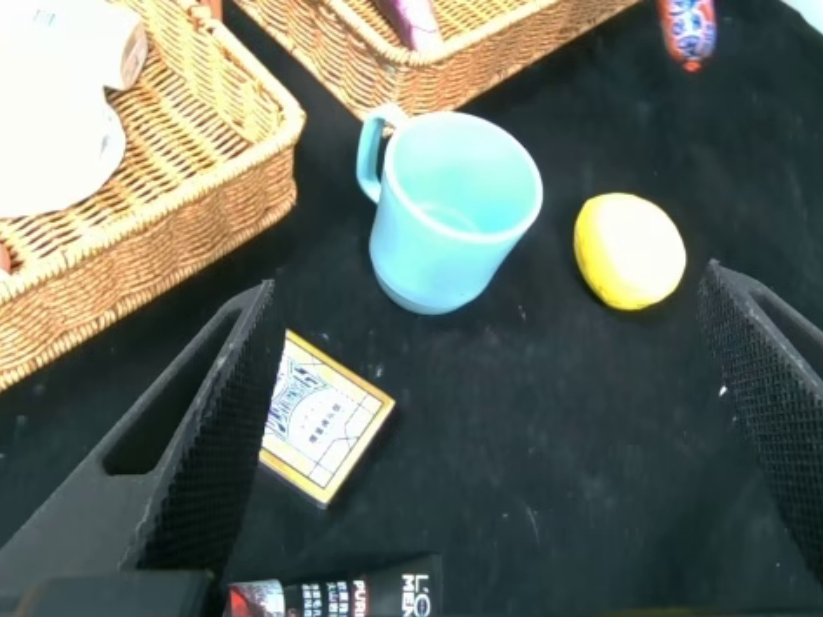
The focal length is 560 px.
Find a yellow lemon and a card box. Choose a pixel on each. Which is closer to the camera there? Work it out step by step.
Yellow lemon: pixel (627, 252), depth ≈ 34.5 cm
Card box: pixel (317, 431), depth ≈ 27.4 cm
Comparison: 27.4 < 34.5
Closer: card box
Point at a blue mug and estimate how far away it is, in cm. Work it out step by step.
Pixel: (448, 207)
Edge pixels: (449, 112), (449, 311)
Size in the image = 311 - 112 = 199 px
Physical size ≈ 11.0 cm
Depth = focal length × physical size / size in the image = 560 × 11.0 / 199 = 31.0 cm
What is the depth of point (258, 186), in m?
0.301
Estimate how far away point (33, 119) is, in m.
0.291
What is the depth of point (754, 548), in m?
0.318
